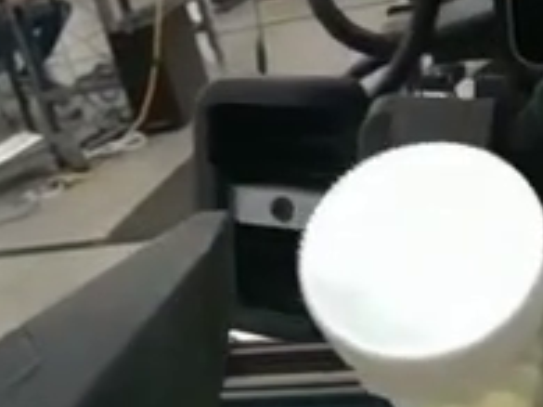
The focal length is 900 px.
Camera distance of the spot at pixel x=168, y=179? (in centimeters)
about 371.6 centimeters

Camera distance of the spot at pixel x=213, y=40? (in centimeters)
about 487.1 centimeters

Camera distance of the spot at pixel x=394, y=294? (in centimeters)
about 10.4 centimeters

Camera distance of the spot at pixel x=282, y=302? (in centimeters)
about 22.5 centimeters

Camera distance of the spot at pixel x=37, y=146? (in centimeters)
about 405.4 centimeters

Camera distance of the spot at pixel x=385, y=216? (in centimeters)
about 10.9 centimeters

